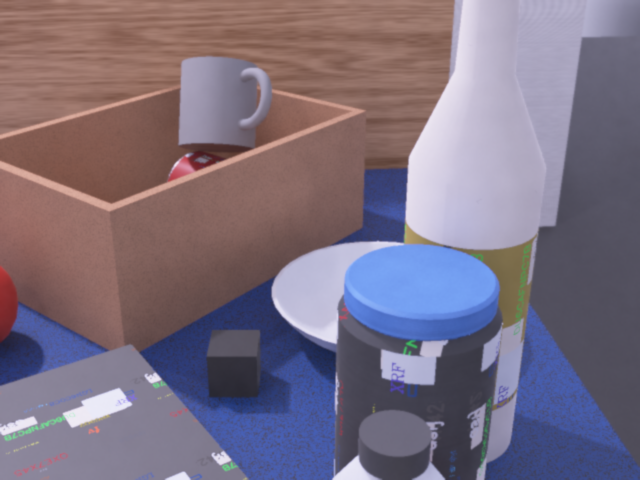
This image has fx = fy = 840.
The distance between the lens and the cube is 569 millimetres.
Looking through the camera, the mug is about 749 millimetres away.
The real width of the cube is roughly 36 millimetres.
